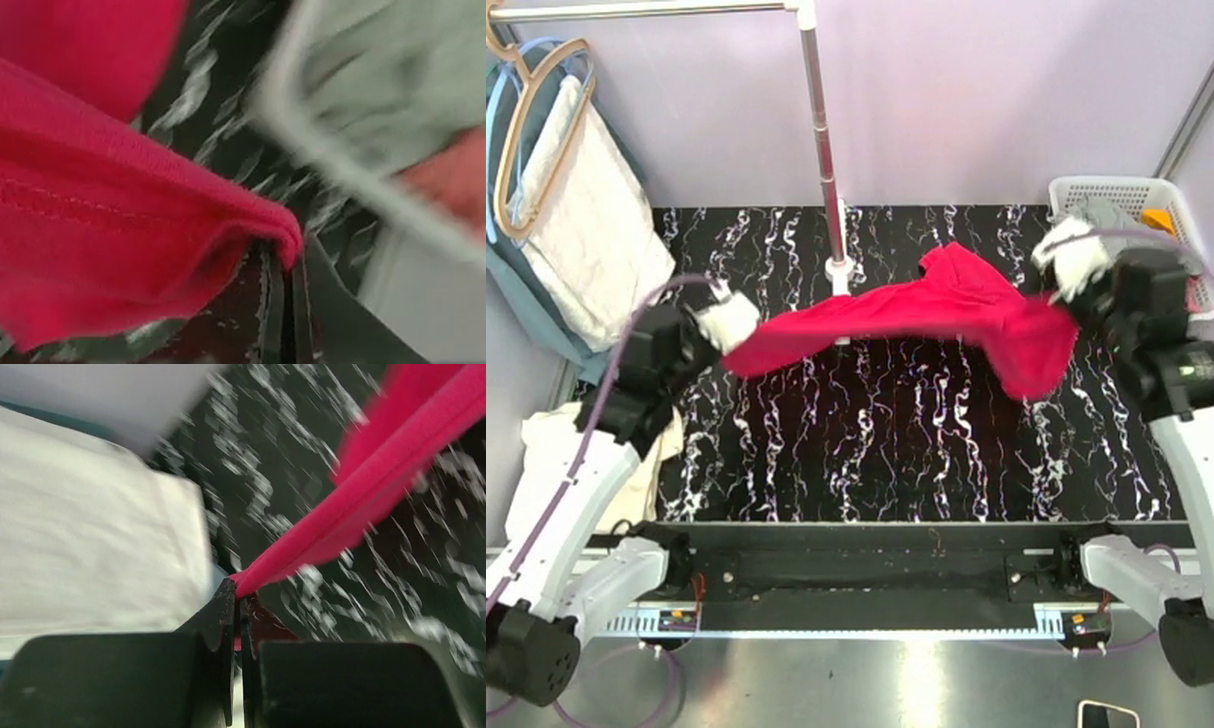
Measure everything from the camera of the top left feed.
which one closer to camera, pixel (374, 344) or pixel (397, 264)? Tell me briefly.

Pixel (374, 344) is the nearer one.

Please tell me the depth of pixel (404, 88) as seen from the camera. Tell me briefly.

Close to 48.6 cm.

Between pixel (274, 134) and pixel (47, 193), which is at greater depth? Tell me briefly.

The farther one is pixel (274, 134).

